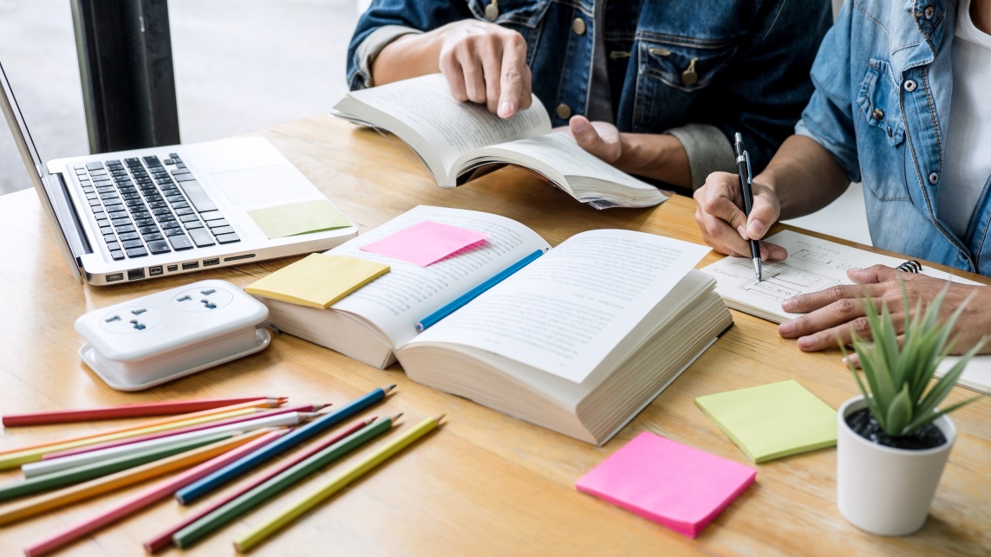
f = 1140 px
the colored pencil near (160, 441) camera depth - 652 mm
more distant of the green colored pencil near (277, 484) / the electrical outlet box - the electrical outlet box
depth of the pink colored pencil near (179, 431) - 668 mm
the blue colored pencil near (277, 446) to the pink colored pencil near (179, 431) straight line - 62 mm
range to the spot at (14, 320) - 802 mm
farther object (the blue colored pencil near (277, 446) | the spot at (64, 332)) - the spot at (64, 332)
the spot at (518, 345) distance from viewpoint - 702 mm
